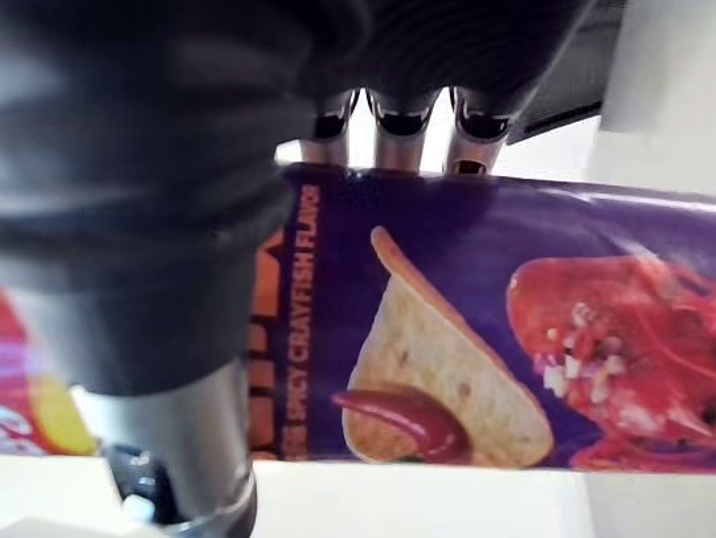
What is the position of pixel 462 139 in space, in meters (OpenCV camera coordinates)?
(0.030, -0.037, 0.120)

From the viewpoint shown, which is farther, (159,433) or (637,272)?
(637,272)

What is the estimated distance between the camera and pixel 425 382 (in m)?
0.082

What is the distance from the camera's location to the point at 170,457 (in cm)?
6.1

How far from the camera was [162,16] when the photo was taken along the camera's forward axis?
0.123ft

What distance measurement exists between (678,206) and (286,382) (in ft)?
0.306

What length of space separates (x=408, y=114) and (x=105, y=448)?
0.340ft

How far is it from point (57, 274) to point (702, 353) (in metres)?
0.115

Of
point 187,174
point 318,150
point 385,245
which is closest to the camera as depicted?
point 187,174

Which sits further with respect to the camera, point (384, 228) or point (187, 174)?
point (384, 228)

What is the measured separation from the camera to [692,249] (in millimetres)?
89

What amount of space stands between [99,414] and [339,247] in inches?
1.98

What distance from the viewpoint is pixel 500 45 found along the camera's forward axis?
68 millimetres

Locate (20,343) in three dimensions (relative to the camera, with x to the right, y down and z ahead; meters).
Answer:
(-0.067, 0.015, 0.074)

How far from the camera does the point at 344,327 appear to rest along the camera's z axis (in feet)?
0.261

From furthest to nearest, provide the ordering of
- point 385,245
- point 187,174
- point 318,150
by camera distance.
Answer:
point 318,150, point 385,245, point 187,174

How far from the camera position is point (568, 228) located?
8.7cm

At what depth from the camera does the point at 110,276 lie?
0.152 ft

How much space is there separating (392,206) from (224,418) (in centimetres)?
5.2

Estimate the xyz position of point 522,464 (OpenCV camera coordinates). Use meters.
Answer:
(0.036, 0.043, 0.088)

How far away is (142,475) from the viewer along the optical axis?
0.062 meters

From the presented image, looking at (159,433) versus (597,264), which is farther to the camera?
(597,264)
